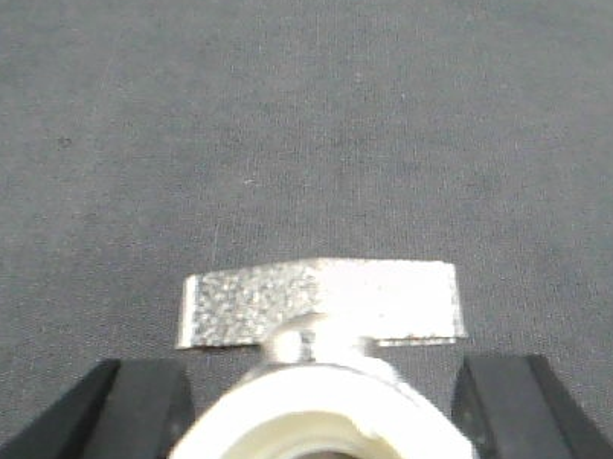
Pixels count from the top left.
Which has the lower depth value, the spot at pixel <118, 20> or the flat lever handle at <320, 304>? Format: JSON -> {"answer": "flat lever handle at <320, 304>"}
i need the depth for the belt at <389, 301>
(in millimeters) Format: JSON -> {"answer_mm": 144}
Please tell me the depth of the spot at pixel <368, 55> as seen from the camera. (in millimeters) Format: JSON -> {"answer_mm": 558}
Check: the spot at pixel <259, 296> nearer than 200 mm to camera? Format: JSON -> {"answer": true}
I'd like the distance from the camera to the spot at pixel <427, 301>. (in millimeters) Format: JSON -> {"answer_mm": 150}
